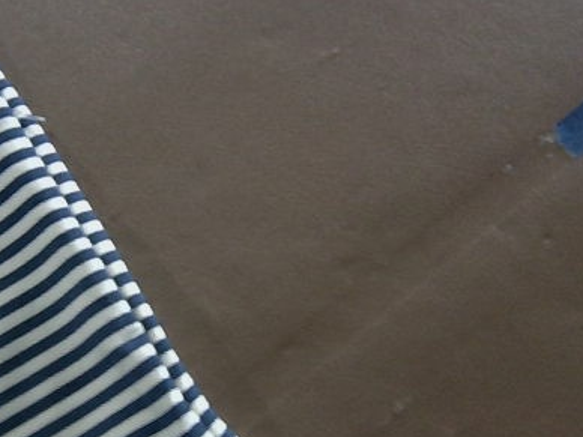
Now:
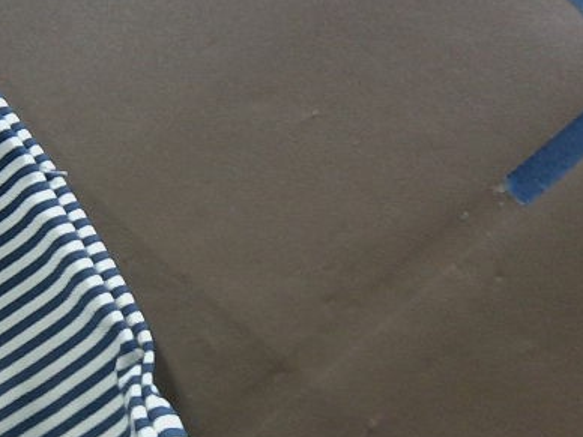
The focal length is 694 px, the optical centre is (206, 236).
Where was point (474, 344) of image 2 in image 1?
[517, 317]
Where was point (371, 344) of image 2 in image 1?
[398, 316]
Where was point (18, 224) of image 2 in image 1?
out of view
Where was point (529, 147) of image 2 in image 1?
[582, 92]
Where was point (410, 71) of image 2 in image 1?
[445, 4]
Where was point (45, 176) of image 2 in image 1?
[24, 120]
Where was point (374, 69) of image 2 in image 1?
[404, 2]
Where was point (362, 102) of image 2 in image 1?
[389, 40]
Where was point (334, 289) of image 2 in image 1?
[355, 251]
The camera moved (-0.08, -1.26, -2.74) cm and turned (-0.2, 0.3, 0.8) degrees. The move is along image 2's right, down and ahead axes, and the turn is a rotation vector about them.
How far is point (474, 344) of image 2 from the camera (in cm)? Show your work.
Match in image 1: (517, 317)
Lens distortion: small
Corrected for the turn = (517, 317) rotated by (0.2, -0.3, -0.8) degrees = (514, 310)
Shift in x = 514 − 474 = 40 px
Pixels from centre = 514 − 206 = 308 px
Depth = (focal length × move right − pixels from centre × move ahead) / shift = (694 × (-0.08) − 308 × (-2.74)) / 40 = (-55.52 − (-843.92)) / 40 = 788.4 / 40 = 19.7 cm
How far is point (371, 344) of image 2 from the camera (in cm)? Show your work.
Match in image 1: (398, 316)
Lens distortion: small
Corrected for the turn = (398, 316) rotated by (0.2, -0.3, -0.8) degrees = (395, 311)
Shift in y = 311 − 344 = -33 px
Pixels from centre = 311 − 236 = 75 px
Depth = (focal length × move down − pixels from centre × move ahead) / shift = (694 × (-1.26) − 75 × (-2.74)) / (-33) = (-874.44 − (-205.5)) / (-33) = -668.94 / (-33) = 20.3 cm
